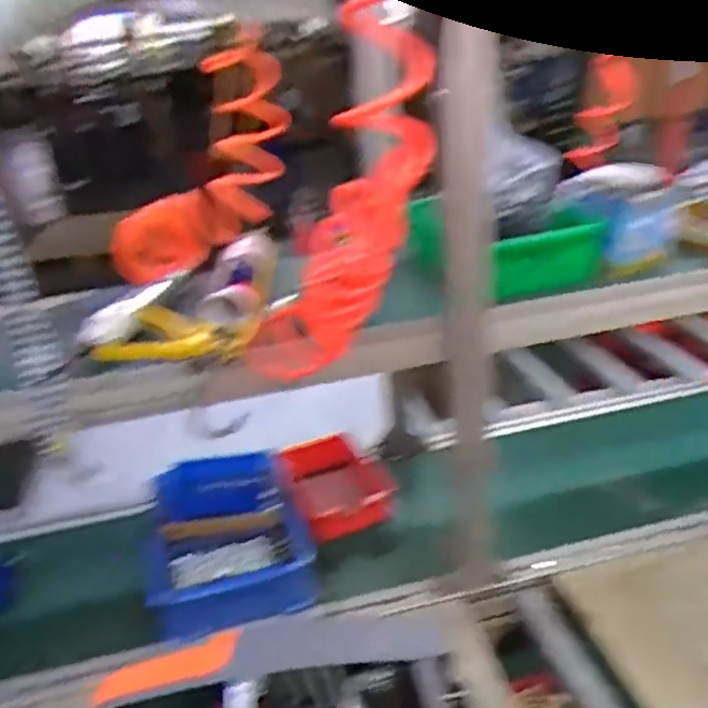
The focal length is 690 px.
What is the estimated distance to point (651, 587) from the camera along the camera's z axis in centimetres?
88.7

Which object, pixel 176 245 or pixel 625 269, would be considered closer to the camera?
pixel 625 269

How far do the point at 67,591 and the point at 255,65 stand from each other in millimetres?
846

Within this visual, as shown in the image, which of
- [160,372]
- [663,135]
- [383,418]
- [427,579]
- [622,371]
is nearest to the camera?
[160,372]

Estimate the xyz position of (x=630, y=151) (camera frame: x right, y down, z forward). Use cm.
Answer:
(75.1, -55.0, 187.8)

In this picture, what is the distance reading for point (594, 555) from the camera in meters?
0.988

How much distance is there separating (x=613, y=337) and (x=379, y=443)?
2.305 feet

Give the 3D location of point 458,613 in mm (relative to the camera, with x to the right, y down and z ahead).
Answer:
(143, 354, 944)

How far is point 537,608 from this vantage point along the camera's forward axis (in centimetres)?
95.7

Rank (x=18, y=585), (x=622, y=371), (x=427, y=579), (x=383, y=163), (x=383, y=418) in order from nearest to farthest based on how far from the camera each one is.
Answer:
(x=383, y=163) → (x=427, y=579) → (x=18, y=585) → (x=383, y=418) → (x=622, y=371)

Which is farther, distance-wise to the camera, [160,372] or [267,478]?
[267,478]

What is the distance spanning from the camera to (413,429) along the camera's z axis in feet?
4.165

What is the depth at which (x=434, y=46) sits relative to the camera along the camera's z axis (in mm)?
648

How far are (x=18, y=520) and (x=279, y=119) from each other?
34.56 inches

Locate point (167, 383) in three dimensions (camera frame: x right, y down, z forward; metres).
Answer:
(-0.195, 0.031, 0.725)

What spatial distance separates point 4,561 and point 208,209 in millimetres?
641

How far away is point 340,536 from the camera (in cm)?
105.2

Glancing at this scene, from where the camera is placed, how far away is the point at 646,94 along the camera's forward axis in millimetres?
1789

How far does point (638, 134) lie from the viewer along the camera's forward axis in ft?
6.086

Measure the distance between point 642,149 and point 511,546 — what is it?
49.39 inches

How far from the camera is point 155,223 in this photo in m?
1.045

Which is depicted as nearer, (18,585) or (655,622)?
(655,622)

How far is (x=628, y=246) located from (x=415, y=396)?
1.674ft
